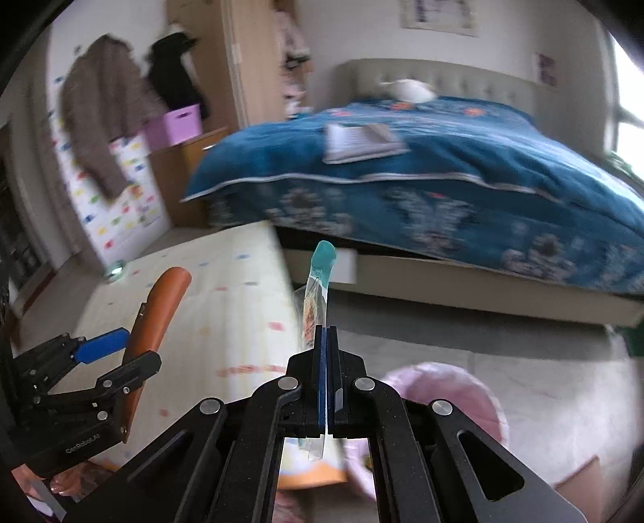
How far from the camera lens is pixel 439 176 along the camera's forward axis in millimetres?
426

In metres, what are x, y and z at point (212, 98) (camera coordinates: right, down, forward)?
(-0.764, -1.182, 1.242)

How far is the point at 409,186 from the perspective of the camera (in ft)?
1.514

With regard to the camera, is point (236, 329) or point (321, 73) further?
point (321, 73)

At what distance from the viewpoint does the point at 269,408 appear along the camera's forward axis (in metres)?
0.066

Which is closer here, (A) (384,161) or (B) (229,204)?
(A) (384,161)

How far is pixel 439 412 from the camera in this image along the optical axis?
2.43 inches

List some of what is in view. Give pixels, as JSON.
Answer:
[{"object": "pink bin", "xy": [450, 396]}]

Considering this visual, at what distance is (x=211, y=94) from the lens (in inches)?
48.08

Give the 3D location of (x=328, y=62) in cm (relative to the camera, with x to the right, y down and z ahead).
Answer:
(3.4, -211.4, 182.7)

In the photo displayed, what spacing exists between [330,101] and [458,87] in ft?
4.197

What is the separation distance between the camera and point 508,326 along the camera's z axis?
0.715 m

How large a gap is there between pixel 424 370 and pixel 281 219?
19.26 inches

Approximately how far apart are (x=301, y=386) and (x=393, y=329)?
0.766 meters

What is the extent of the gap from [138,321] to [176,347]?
175 millimetres

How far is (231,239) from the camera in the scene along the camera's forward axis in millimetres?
492

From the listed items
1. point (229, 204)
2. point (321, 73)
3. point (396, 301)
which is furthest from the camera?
point (321, 73)

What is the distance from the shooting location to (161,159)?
123.0cm
